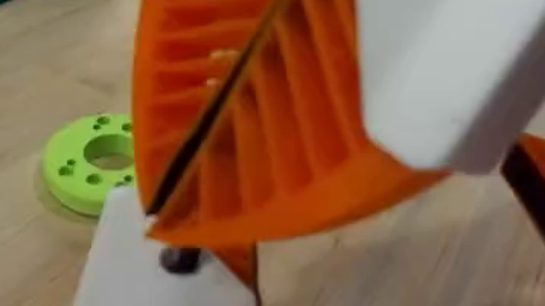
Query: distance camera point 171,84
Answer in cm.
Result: 15 cm.
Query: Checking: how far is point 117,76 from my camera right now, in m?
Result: 0.48 m.
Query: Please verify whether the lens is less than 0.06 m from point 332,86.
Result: No.
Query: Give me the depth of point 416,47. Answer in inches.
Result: 4 in.
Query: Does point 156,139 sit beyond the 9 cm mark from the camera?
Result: Yes.
